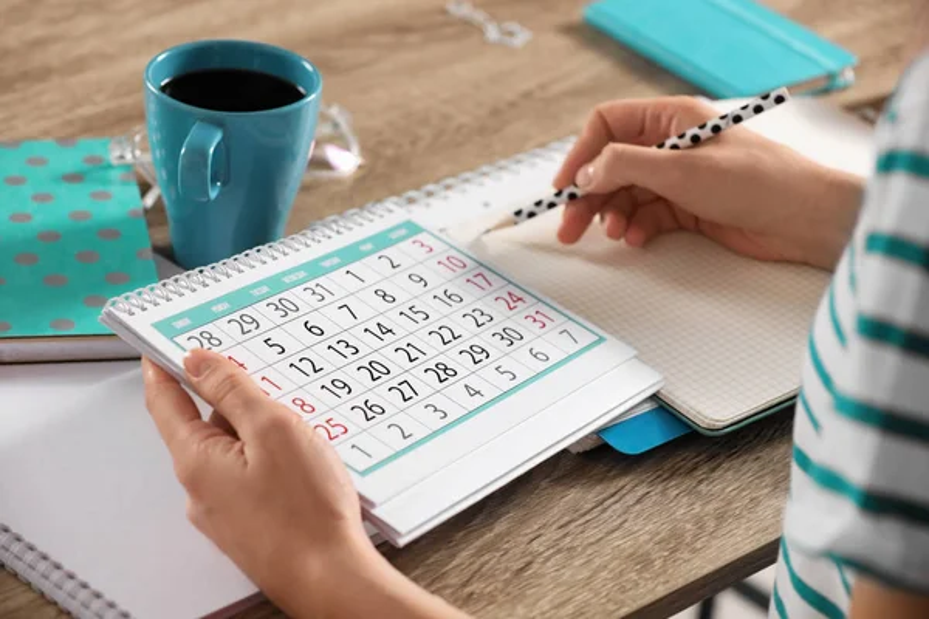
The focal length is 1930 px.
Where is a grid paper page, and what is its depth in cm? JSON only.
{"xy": [677, 310], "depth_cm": 85.2}
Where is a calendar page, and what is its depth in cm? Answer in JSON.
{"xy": [397, 350], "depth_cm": 78.9}
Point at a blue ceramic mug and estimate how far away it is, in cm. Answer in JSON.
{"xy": [228, 149], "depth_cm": 83.5}
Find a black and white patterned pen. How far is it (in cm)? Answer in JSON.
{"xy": [671, 144], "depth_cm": 89.1}
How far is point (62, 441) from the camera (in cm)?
77.0
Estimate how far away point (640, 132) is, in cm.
93.6
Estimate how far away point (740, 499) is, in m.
0.775
